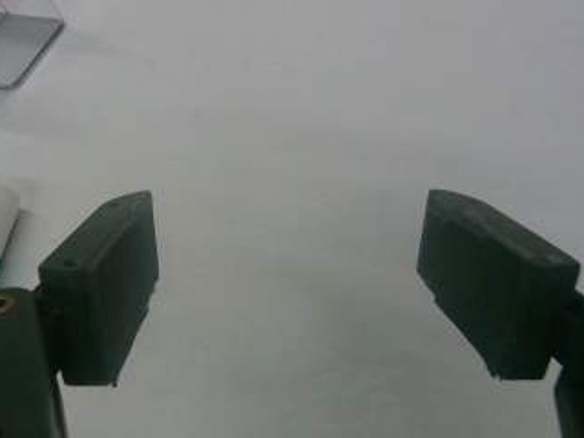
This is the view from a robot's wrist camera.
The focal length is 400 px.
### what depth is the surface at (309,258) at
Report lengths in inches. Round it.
6

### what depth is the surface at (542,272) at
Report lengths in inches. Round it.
3

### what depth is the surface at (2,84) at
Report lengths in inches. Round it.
8

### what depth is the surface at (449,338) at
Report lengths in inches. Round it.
5

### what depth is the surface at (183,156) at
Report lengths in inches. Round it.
7

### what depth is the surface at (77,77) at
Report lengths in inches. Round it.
8

